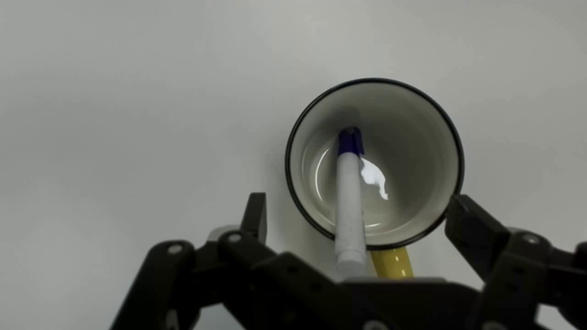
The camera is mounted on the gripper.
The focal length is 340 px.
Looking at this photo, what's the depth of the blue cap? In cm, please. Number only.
23
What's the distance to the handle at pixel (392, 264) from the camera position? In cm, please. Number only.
18
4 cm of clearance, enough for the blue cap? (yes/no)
yes
